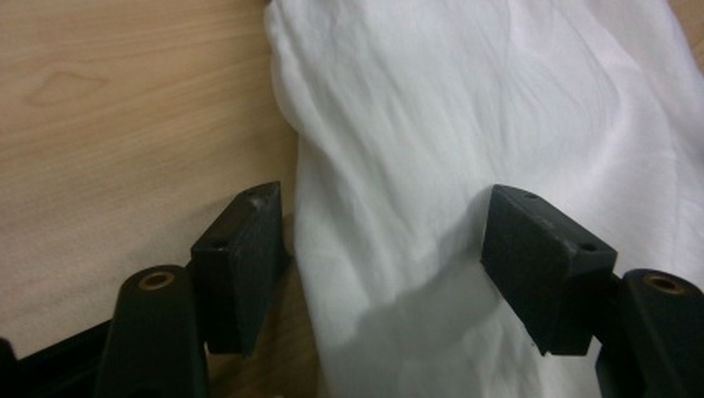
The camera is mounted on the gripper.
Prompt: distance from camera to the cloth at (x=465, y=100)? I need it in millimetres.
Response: 136 mm

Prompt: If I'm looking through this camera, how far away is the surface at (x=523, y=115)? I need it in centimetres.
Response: 14.2 cm

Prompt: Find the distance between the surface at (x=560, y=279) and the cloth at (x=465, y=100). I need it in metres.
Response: 0.083 m

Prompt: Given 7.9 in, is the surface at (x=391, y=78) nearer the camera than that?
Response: yes

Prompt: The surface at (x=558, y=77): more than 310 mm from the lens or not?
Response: no

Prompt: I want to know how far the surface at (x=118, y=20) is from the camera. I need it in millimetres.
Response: 124 mm

